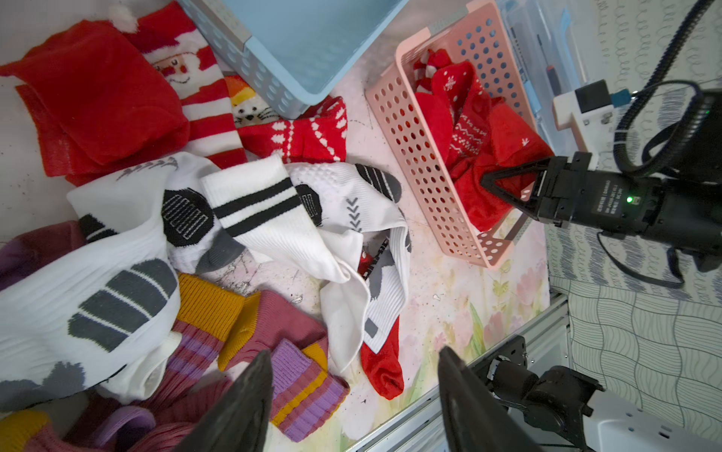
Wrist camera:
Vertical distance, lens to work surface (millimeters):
295
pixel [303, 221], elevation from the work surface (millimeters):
73
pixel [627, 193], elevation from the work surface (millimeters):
209
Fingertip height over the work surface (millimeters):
212
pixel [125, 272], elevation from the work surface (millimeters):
86
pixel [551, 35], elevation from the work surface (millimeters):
119
